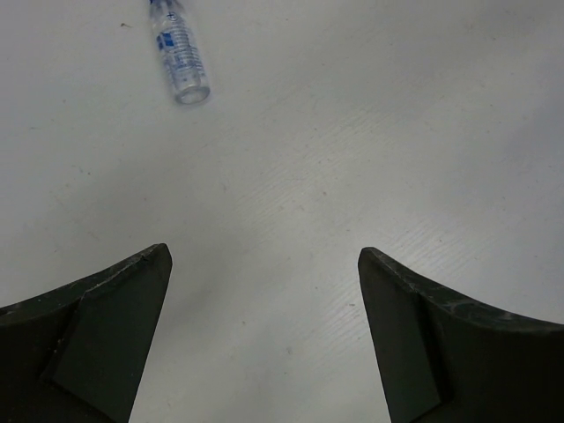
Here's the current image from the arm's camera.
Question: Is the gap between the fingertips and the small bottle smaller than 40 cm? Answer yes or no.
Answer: Yes

